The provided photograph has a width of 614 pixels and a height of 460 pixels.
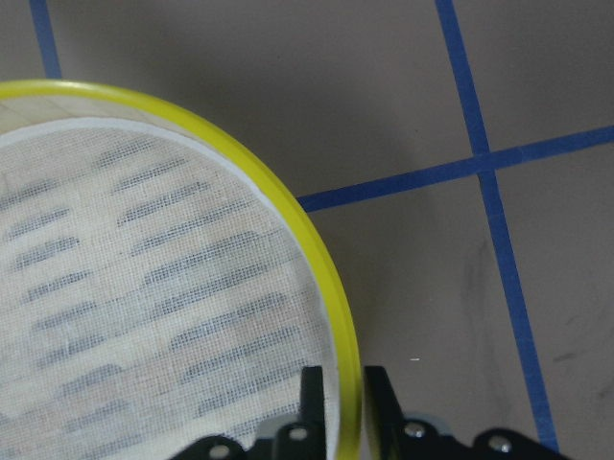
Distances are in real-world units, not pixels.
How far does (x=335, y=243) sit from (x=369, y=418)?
132 millimetres

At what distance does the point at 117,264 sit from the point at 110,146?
49 mm

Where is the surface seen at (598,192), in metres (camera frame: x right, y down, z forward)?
(0.164, -0.020, 0.254)

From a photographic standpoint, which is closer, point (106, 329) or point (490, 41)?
point (106, 329)

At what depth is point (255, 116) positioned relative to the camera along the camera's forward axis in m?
0.266

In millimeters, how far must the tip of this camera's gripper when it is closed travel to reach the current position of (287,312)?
37

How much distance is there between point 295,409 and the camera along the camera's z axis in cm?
17.2

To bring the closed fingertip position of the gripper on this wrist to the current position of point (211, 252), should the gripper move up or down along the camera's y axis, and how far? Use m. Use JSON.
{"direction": "up", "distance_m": 0.050}

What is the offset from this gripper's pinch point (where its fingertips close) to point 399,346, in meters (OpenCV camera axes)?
(0.039, 0.009, 0.098)

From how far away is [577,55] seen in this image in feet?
0.846

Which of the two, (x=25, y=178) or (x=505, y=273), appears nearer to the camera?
(x=25, y=178)

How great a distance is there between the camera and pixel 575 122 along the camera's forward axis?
25.6 cm

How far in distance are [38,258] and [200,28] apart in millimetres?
165

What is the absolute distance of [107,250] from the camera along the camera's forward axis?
0.187 meters

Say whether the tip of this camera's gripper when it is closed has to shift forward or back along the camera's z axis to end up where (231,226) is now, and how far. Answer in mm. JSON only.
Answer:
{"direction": "forward", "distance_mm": 23}

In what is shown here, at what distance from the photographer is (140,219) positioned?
0.610 feet

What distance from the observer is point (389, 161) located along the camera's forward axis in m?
0.261

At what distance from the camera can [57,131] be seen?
18.0 cm

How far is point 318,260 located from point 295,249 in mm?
40

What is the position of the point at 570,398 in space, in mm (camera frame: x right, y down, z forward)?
(146, 97, 251)

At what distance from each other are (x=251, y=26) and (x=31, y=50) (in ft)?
0.456

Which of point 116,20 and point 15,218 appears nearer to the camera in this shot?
point 15,218

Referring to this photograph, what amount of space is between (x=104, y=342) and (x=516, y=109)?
0.248 metres

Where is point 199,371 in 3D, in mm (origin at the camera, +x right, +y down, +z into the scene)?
(-46, 59, 181)

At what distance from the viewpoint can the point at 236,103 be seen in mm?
267
